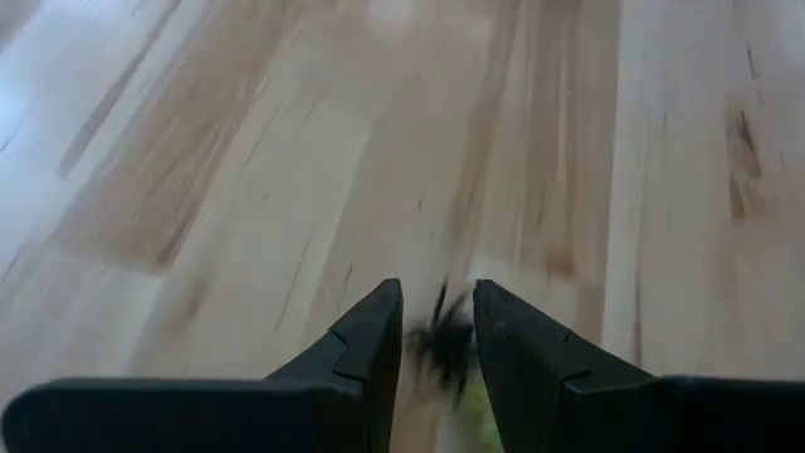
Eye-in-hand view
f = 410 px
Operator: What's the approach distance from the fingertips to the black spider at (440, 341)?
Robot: 0.6 centimeters
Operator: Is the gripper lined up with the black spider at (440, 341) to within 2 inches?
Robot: yes
